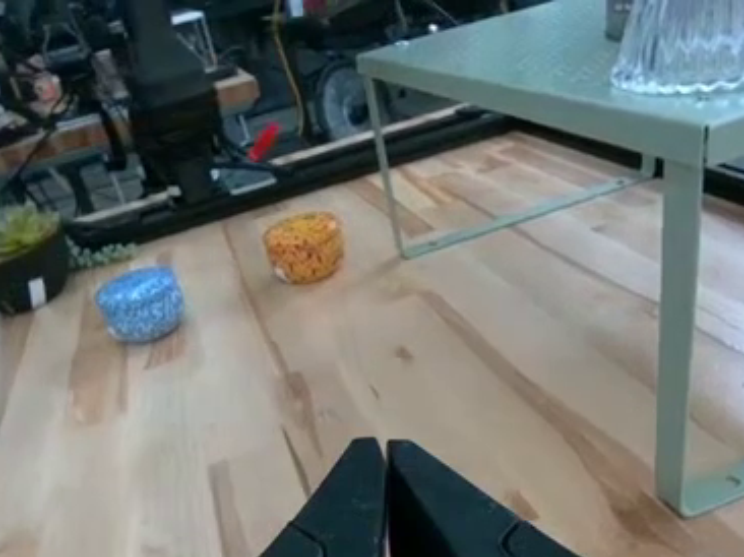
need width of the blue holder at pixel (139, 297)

57 mm

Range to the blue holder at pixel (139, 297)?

473 mm

